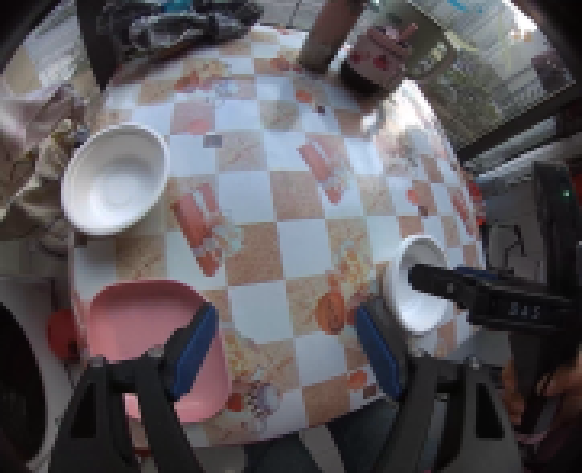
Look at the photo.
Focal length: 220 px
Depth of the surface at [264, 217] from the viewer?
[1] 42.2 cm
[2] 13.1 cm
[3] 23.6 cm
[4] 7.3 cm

[3] 23.6 cm

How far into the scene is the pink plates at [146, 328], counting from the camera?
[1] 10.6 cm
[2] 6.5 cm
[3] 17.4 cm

[3] 17.4 cm

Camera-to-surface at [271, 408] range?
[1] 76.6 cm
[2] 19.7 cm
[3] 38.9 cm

[2] 19.7 cm

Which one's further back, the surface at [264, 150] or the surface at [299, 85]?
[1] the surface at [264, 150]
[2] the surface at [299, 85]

[2] the surface at [299, 85]

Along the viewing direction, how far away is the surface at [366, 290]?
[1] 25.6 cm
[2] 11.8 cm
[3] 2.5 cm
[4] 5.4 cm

[1] 25.6 cm

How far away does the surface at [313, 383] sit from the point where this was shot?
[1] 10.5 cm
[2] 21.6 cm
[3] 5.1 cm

[2] 21.6 cm

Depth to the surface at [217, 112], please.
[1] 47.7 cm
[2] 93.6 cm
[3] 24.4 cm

[3] 24.4 cm

